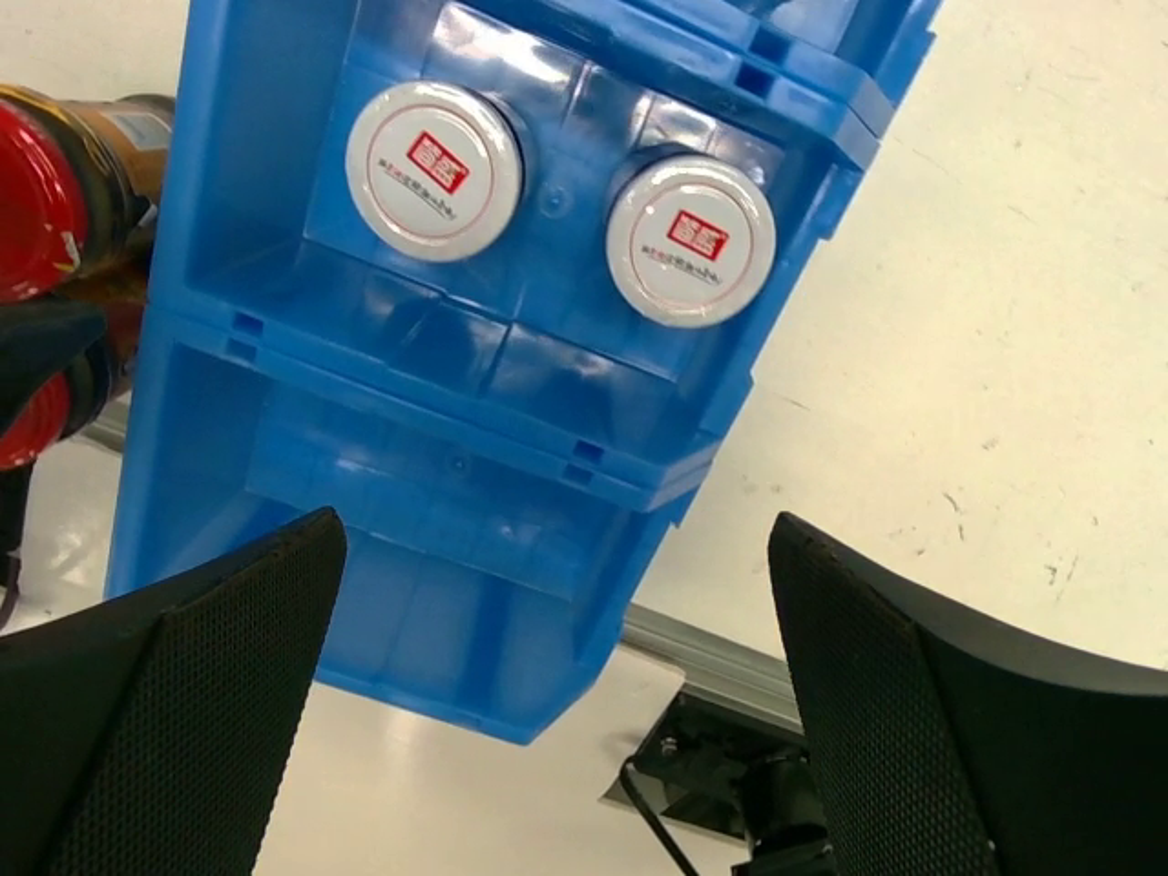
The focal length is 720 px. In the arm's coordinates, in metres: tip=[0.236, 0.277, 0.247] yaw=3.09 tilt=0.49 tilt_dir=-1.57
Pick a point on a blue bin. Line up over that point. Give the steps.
Blue bin: pixel (508, 437)
Spot straight below the gripper: (586, 303)
Offset right in the image ≈ -0.027 m
Offset up in the image ≈ -0.030 m
Image right, in the arm's axes = (cos(yaw), sin(yaw)) = (cos(3.09), sin(3.09)) = (-0.999, 0.052)
Image up, in the arm's axes = (-sin(yaw), cos(yaw)) = (-0.052, -0.999)
Move = offset right × image right + offset up × image up = -0.027 × (-0.999, 0.052) + (-0.030) × (-0.052, -0.999) = (0.029, 0.029) m
New position = tip + move = (0.236, 0.277) + (0.029, 0.029) = (0.265, 0.306) m
Length of the move = √(0.029² + 0.029²) = 0.041 m
Lined up before moving (within 0.02 m)? 0.041 ≥ 0.02, so no
